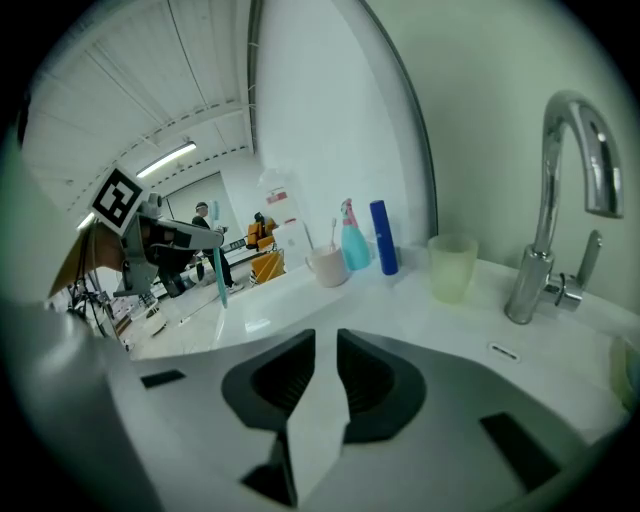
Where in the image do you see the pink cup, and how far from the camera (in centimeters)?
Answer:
[327, 265], 36.0 centimeters
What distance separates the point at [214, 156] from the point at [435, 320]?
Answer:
519.4 centimeters
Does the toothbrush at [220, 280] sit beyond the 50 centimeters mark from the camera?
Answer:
no
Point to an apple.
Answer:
not found
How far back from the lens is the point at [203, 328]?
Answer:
144.6 centimeters
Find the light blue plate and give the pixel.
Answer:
light blue plate not visible
